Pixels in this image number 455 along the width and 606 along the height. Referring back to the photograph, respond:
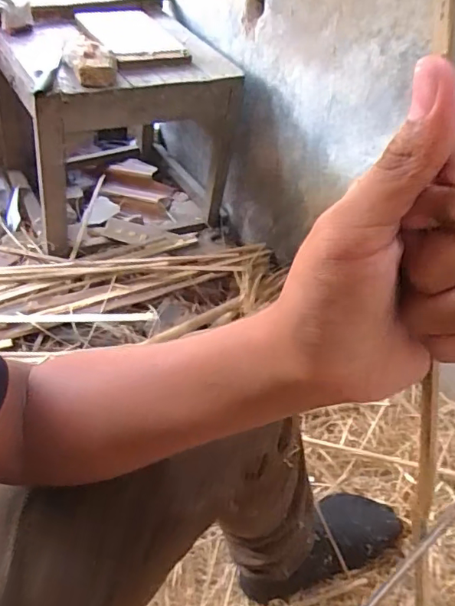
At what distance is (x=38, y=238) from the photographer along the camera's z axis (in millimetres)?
1147

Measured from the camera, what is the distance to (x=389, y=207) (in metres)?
0.177

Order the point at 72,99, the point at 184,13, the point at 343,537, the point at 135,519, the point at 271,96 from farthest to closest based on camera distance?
the point at 184,13 → the point at 271,96 → the point at 72,99 → the point at 343,537 → the point at 135,519

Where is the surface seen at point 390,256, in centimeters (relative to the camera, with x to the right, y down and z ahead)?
(5.9, -1.7, 19.1)

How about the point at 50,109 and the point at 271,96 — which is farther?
the point at 271,96

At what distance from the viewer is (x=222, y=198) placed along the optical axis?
52.26 inches

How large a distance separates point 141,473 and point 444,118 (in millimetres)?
309

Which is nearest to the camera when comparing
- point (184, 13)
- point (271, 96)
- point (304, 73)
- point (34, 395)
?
point (34, 395)

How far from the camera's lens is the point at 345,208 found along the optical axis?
0.603 ft

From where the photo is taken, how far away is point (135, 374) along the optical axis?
0.961ft

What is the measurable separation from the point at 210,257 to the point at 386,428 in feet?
1.635

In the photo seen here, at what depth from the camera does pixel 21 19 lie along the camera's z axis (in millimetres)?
954

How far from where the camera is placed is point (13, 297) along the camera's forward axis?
1.026 meters

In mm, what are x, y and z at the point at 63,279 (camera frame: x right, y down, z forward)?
(-349, -50, 1050)

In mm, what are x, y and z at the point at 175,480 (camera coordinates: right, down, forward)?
(-41, 137, 389)

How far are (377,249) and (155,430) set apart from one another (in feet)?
0.549

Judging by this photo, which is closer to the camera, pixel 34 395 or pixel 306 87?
pixel 34 395

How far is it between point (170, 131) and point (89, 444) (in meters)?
1.256

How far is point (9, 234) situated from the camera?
44.50 inches

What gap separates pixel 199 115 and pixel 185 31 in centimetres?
25.2

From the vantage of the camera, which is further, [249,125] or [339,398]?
[249,125]

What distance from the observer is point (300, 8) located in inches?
35.86

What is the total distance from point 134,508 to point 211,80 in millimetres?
828
